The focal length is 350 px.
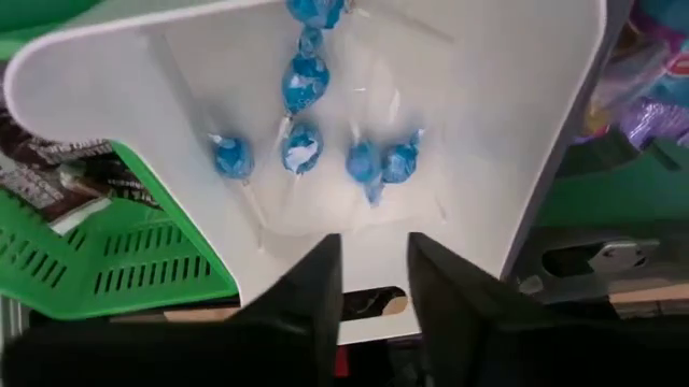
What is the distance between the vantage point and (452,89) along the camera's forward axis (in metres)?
0.175

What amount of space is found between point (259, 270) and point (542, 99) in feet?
0.574

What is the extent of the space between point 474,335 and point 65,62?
0.107m

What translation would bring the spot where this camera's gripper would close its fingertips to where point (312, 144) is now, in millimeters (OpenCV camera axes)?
(-26, -43, 64)

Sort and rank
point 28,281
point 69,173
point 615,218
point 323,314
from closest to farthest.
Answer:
point 323,314
point 69,173
point 28,281
point 615,218

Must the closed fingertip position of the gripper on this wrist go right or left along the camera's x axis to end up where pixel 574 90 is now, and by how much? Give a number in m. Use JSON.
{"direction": "right", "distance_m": 0.047}

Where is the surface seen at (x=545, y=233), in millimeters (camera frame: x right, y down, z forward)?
(161, 32, 278)

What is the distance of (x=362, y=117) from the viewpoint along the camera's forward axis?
182mm

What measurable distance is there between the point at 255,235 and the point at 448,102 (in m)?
0.144

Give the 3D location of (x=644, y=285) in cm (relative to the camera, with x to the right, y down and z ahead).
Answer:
(31.6, 9.6, 36.3)

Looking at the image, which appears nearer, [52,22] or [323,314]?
[323,314]

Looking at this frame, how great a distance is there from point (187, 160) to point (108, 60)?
0.057 meters

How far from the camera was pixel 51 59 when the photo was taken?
0.075 metres

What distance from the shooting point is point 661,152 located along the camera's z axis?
0.744ft

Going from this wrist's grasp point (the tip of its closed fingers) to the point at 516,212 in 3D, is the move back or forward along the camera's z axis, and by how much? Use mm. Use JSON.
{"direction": "forward", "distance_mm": 21}

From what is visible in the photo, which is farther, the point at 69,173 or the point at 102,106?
the point at 69,173

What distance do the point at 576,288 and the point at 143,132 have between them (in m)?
0.287

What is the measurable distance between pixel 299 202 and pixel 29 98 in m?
0.157

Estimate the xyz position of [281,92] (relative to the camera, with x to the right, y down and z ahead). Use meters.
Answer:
(-0.030, -0.049, 0.168)

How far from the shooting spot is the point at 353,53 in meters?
0.157

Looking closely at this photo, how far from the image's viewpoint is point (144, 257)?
0.712 ft

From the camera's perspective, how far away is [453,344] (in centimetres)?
7.5

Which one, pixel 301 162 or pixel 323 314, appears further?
pixel 301 162

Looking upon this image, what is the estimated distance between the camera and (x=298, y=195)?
8.72 inches

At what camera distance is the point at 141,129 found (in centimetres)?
12.2

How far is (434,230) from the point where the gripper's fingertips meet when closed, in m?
0.141

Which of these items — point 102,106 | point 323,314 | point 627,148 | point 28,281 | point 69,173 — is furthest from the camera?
point 627,148
